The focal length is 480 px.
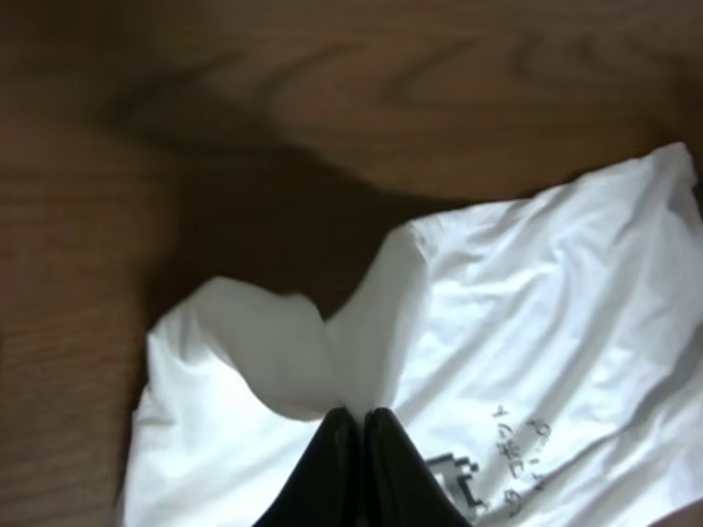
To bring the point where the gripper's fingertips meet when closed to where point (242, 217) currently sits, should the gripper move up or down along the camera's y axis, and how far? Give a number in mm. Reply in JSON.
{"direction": "up", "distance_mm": 64}

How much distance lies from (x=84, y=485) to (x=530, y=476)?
31.6 centimetres

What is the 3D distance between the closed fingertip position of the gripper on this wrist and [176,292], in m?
0.229

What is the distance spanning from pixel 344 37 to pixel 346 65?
0.89 inches

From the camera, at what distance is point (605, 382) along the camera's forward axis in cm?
41.5

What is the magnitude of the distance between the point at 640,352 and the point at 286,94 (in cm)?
38.8

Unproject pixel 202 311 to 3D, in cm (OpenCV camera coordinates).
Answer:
(-8.6, 2.8, 27.6)

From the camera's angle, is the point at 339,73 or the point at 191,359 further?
the point at 339,73

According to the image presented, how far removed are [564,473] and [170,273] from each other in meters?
0.346

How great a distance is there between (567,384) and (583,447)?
0.055 m

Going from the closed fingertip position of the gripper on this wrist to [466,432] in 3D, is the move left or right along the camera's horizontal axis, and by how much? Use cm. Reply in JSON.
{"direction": "right", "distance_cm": 8.6}

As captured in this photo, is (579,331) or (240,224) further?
(579,331)

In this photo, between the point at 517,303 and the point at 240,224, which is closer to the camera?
the point at 240,224

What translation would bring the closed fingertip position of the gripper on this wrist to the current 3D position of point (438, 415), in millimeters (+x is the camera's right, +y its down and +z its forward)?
(64, 79, 256)

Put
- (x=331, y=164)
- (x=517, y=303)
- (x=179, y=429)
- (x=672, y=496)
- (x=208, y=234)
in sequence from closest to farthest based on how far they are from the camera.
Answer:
1. (x=179, y=429)
2. (x=208, y=234)
3. (x=331, y=164)
4. (x=517, y=303)
5. (x=672, y=496)

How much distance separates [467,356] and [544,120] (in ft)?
0.743

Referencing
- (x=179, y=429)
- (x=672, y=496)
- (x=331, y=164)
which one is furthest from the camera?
(x=672, y=496)

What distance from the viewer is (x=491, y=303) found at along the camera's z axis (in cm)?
38.0

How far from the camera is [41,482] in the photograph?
259 millimetres

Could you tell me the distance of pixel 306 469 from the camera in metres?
0.068

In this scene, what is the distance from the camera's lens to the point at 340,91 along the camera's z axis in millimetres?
354

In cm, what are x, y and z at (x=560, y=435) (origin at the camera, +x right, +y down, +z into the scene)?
(17.4, 14.3, 39.0)

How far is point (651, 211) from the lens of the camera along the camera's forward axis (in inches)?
18.22

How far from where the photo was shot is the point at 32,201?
27.3 centimetres

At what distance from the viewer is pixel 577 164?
0.436 metres

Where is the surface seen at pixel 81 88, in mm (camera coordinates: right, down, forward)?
(-164, -106, 290)

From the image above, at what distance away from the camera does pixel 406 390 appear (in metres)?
0.344
